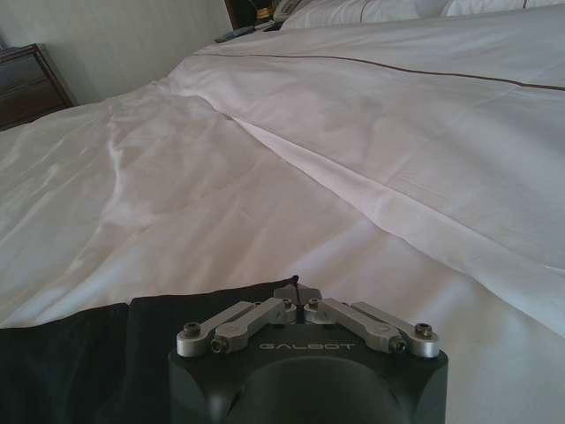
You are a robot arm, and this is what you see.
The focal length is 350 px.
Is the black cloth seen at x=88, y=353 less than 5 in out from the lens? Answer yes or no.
no
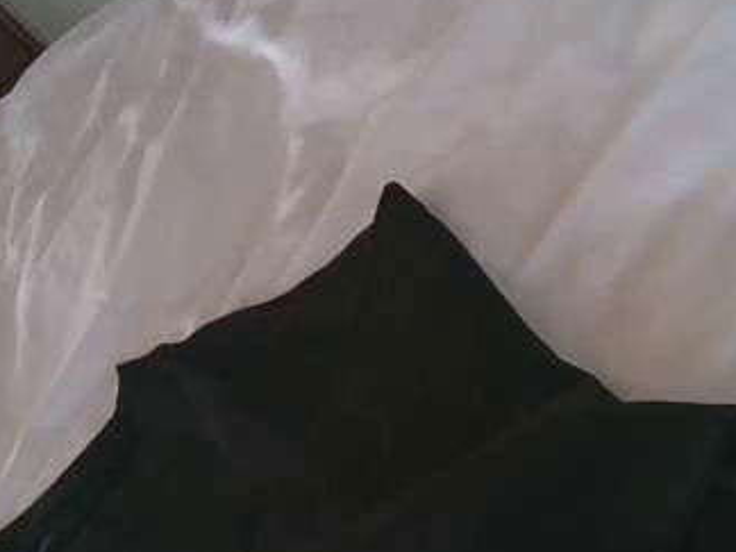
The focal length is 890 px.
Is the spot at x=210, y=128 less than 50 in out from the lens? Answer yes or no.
yes
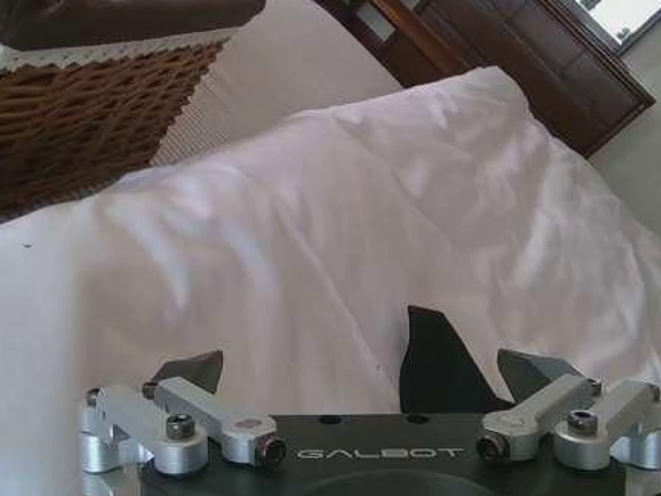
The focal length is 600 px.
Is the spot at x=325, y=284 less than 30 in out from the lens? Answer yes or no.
yes
